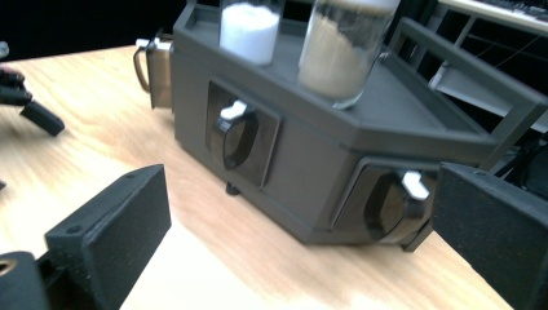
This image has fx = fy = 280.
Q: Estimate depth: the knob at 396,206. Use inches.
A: 7.2 inches.
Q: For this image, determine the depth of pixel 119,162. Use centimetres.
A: I'd estimate 27.6 centimetres.
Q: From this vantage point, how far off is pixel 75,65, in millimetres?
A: It's roughly 404 millimetres from the lens.
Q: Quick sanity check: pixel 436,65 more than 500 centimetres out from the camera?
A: No
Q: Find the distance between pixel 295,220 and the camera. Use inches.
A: Depth: 8.8 inches.
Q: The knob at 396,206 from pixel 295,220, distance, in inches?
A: I get 3.0 inches.
